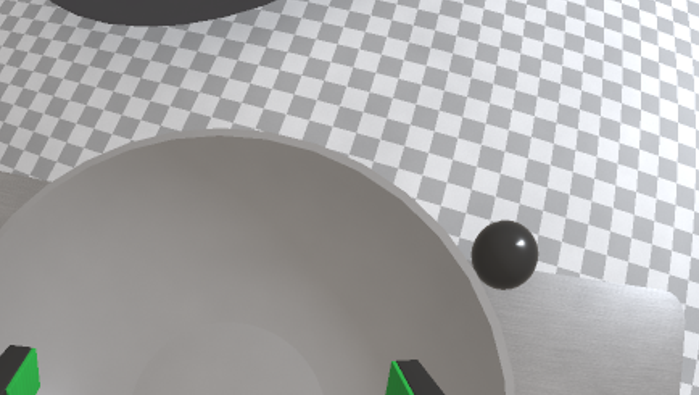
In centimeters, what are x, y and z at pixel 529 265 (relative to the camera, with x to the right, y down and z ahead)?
(7.1, 2.6, 21.4)

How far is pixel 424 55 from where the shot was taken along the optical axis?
27.8 centimetres

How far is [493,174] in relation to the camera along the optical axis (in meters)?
0.26

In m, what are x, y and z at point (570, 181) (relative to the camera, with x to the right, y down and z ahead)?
(0.105, -0.006, 0.253)

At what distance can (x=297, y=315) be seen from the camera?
22.5cm

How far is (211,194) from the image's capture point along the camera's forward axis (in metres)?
0.21

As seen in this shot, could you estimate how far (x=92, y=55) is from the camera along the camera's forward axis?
0.28 metres

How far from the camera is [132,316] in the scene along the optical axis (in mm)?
220

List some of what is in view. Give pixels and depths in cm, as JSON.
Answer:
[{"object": "bowl", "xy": [223, 324], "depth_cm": 22.5}, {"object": "ball", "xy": [504, 255], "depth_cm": 21.3}]

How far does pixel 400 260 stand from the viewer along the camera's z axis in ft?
0.65

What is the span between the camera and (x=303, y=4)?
0.29m
